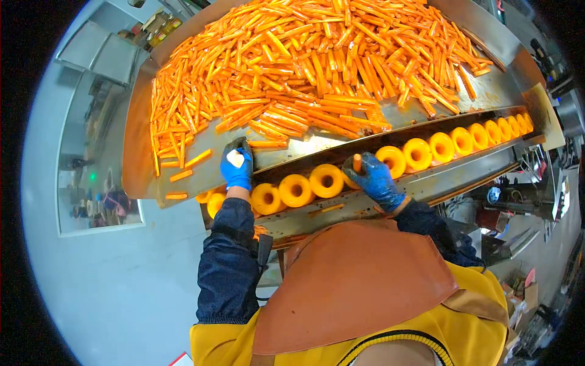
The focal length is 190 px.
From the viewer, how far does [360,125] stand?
1.329 ft

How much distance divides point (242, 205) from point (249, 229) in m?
0.055

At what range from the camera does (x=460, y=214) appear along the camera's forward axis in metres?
1.026

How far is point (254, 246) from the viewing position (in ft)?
1.123

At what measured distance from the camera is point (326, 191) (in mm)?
479

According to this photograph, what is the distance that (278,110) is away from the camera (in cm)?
44.7

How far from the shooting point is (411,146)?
16.92 inches

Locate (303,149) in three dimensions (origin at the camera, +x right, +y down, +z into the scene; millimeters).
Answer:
(-12, -92, 459)

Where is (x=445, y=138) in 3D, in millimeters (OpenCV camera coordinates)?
(380, -135, 410)

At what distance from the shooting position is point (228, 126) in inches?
19.43

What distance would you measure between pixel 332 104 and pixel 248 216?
315mm

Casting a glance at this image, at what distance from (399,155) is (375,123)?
0.106m

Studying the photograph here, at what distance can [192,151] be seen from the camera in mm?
541

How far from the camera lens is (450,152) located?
1.358 feet

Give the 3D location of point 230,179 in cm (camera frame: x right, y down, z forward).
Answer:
(-18.5, -1.8, 42.1)

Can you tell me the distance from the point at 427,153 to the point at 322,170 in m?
0.292

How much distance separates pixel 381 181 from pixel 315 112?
0.715 ft

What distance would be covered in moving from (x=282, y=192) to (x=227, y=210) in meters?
0.174
